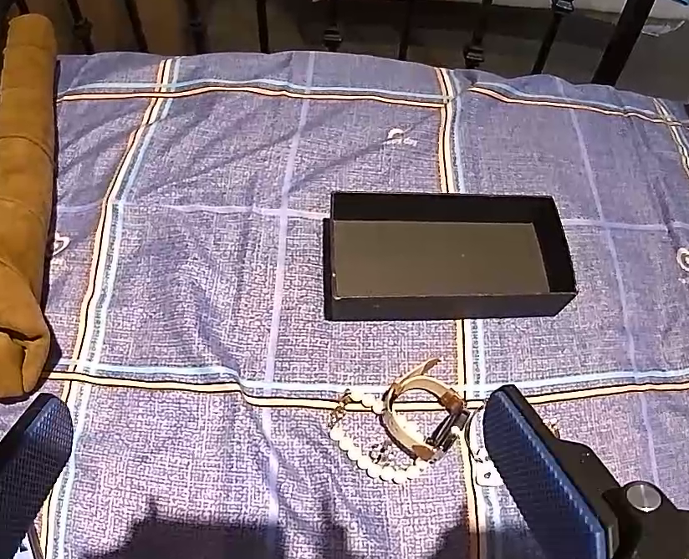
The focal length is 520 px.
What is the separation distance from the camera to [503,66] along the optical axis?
1323 millimetres

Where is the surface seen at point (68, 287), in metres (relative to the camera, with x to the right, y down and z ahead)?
(-0.233, 0.009, 0.390)

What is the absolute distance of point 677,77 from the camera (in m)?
1.400

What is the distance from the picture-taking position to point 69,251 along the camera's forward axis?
15.84 inches

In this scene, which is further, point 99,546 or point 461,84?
point 461,84

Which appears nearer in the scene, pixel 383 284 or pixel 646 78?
pixel 383 284

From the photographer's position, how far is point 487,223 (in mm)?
458

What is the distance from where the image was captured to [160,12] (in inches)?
28.79

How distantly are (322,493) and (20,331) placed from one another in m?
0.240

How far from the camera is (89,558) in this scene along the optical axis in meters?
0.286

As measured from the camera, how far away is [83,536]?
0.964ft

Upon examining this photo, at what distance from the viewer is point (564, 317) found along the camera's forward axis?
421mm

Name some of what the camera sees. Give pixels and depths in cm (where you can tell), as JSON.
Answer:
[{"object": "white pearl bracelet", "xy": [375, 454]}, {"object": "watch", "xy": [426, 413], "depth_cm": 37.6}, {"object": "empty black box", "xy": [447, 256], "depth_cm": 44.0}]

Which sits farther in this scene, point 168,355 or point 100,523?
point 168,355

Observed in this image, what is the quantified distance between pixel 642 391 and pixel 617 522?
0.387m

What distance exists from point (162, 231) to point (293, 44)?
3.477 ft

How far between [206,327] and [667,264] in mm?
444

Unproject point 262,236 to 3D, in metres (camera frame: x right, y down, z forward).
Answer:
(-0.069, -0.036, 0.428)
